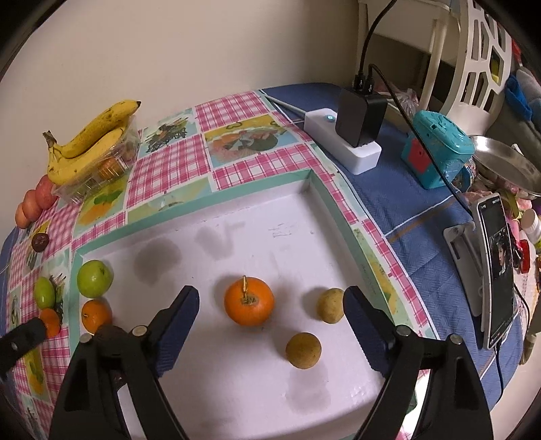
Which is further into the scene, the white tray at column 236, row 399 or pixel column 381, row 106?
My answer is pixel column 381, row 106.
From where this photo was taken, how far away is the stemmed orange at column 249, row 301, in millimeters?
Its depth is about 129 millimeters.
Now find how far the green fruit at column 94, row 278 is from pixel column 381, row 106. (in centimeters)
About 33.7 centimeters, straight-line.
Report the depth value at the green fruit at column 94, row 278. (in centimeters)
It's roughly 14.3 centimeters from the lens.
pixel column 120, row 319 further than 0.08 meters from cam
yes
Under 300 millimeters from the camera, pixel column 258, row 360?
yes
